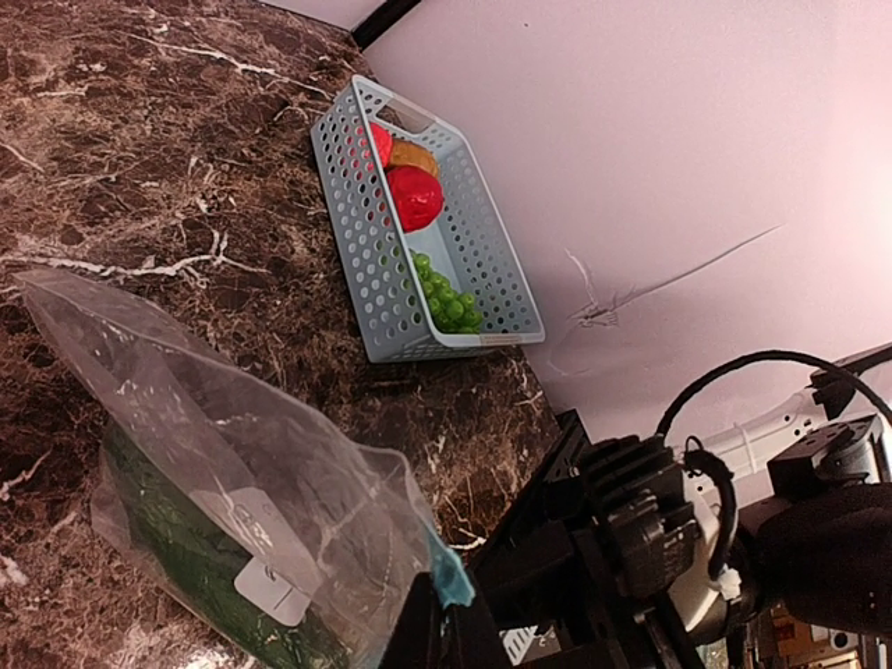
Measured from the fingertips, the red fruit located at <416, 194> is 16.6 in away.
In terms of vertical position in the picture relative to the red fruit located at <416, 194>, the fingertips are further down.
